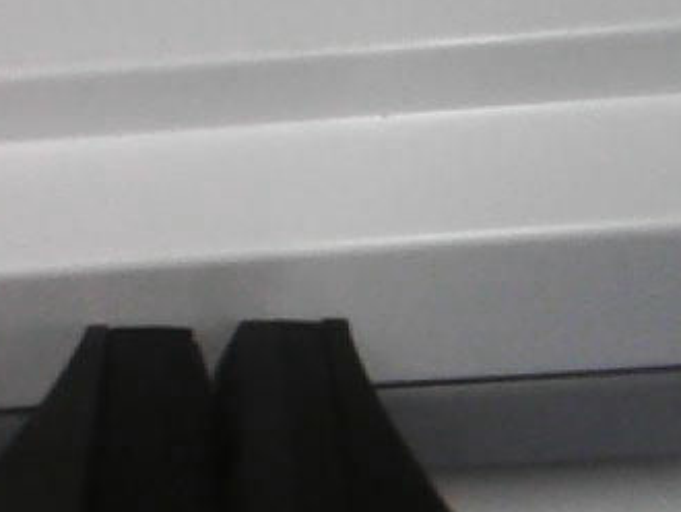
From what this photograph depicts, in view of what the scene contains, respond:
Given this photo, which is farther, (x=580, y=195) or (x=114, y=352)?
(x=580, y=195)

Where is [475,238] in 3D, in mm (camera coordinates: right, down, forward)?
(18, -3, 141)

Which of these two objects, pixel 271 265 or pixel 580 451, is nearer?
pixel 271 265

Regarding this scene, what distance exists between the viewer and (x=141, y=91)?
0.487 ft

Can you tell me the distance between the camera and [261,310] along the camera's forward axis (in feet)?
0.467

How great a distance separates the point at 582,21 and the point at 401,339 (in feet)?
0.179

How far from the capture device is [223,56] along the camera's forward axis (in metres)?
0.148

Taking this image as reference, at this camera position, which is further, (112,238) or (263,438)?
(112,238)

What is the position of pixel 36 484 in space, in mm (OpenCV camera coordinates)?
(-24, 18, 82)

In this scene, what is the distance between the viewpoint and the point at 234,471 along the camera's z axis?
89 mm

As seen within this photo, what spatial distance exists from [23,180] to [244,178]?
0.033 m

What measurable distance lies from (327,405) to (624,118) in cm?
8.1

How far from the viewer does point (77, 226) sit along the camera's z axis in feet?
0.460

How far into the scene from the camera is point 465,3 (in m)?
0.159

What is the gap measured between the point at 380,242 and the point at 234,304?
0.88 inches

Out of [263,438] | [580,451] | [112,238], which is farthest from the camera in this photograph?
[580,451]

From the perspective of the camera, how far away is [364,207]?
14.4 centimetres

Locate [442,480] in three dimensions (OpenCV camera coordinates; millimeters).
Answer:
(16, 35, 172)

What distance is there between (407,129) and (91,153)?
4.8cm

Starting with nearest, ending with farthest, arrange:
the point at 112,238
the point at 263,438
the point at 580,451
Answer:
the point at 263,438 → the point at 112,238 → the point at 580,451

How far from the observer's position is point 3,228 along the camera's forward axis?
5.49 inches

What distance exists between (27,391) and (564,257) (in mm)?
79

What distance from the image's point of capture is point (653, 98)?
160 millimetres
